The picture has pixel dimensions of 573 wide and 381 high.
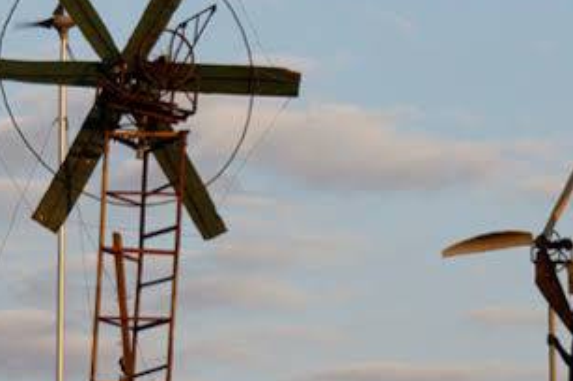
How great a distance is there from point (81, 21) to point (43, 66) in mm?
1421

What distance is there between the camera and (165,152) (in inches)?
2243

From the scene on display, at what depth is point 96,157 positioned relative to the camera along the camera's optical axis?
5722cm

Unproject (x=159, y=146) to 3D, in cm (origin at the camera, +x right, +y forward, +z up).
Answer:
(-260, 5678, 90)

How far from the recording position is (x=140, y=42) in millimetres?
56584

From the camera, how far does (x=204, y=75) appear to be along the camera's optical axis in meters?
57.5

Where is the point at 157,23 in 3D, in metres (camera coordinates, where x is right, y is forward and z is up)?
(-2.63, 56.57, 3.41)

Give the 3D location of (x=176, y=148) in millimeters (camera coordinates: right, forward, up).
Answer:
(-2258, 56864, 862)

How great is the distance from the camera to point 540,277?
53837mm

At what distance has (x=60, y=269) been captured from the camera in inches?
2418

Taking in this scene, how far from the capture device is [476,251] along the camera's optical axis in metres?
54.9

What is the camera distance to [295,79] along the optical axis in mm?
58515

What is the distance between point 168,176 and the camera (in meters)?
57.3
